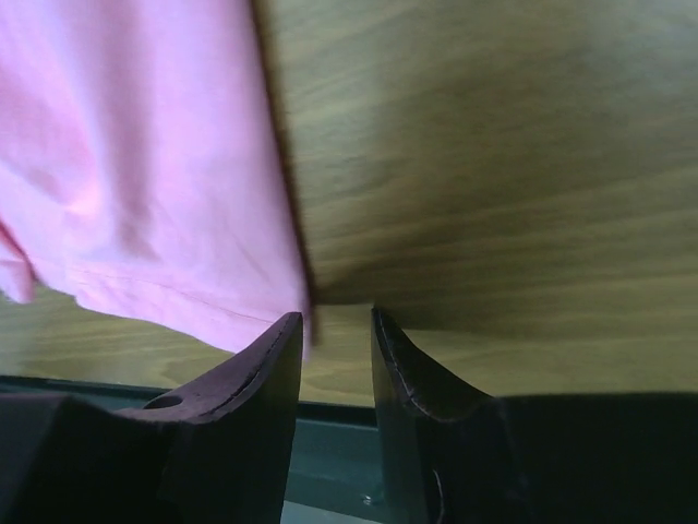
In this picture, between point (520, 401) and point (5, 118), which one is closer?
point (520, 401)

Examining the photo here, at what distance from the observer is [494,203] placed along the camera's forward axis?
0.104 m

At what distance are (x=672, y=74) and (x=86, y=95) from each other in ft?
0.446

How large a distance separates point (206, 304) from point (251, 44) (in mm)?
99

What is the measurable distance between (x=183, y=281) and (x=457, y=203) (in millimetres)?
102

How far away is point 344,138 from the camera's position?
0.106 metres

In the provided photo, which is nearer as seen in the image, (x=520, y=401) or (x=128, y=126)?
(x=520, y=401)

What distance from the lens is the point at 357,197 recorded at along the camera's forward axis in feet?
0.386

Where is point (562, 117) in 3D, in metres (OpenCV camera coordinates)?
(0.042, -0.030, 0.086)

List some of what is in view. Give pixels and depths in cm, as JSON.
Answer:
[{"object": "metal rail", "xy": [327, 459], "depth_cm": 24.1}]

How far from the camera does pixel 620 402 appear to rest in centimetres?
3.3

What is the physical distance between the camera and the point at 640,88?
7.8 cm

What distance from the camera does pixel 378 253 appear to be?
0.425 ft

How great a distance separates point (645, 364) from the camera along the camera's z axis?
12.4 cm

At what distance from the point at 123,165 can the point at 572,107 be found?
12.0 centimetres

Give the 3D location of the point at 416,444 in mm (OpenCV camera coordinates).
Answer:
(7, 21, 49)

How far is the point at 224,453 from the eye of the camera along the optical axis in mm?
61

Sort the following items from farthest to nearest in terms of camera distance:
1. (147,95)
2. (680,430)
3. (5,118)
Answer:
(5,118) → (147,95) → (680,430)
